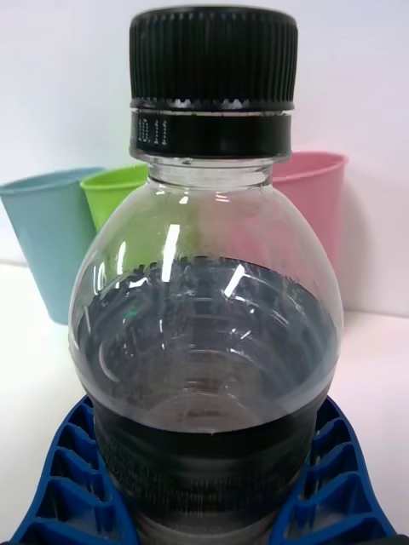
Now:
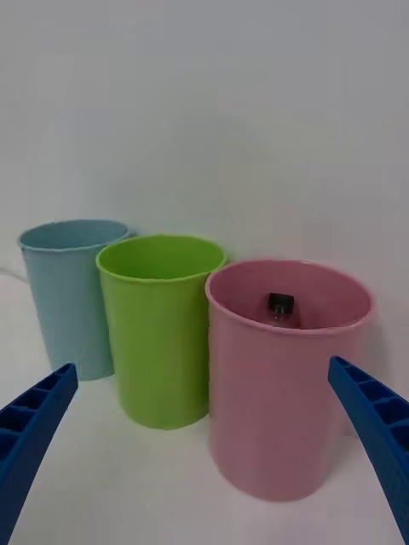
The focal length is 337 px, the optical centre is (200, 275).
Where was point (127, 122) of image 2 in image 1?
[82, 61]
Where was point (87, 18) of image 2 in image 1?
out of view
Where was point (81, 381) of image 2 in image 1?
hidden
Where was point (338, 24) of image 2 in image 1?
out of view
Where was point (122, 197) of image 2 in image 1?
[91, 143]
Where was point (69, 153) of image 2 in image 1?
[28, 112]
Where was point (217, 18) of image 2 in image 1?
out of view
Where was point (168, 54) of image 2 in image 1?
out of view
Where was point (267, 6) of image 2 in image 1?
out of view
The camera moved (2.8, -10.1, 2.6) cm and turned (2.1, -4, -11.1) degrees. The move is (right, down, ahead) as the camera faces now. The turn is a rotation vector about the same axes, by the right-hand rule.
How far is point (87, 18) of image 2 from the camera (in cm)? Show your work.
In image 1: out of view, so can't triangulate
Estimated depth ≈ 46.8 cm
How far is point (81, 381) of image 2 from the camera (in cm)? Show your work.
In image 1: hidden, so can't triangulate
Estimated depth ≈ 54.1 cm
